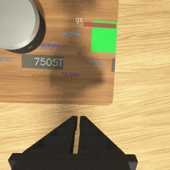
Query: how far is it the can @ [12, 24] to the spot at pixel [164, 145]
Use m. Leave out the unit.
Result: 0.331
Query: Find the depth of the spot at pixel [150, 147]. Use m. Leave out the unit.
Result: 0.205
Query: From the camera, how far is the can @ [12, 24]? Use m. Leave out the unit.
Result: 0.150
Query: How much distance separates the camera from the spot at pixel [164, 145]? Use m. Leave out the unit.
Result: 0.206
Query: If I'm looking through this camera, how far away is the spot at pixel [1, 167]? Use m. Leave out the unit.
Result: 0.199
